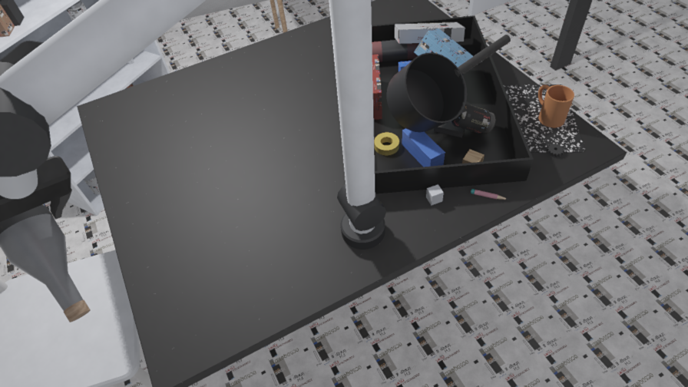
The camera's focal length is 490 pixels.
> Work out whether the point at (497, 176) or the point at (550, 330) is the more distant one.
(A) the point at (497, 176) (B) the point at (550, 330)
B
> how far away is the bottle seen at (42, 256) from the camera in this shot
(A) 8 ft (B) 4 ft (C) 2 ft
C
> From this vantage point, how far off is the gear seen at (555, 150)?
(A) 9 ft (B) 2 ft (C) 4 ft (D) 1 ft
C
> Let me know the depth of the mug seen at (554, 108).
(A) 7 ft (B) 2 ft (C) 4 ft (D) 1 ft
C
> farther from camera: the point at (675, 339) or the jar seen at (475, 120)?
(A) the point at (675, 339) (B) the jar seen at (475, 120)
A
> Find the distance between the point at (477, 71) and the camera. Round it.
5 ft.
> What's the range from the camera to the point at (380, 131)?
(A) 4 ft (B) 2 ft (C) 3 ft
A
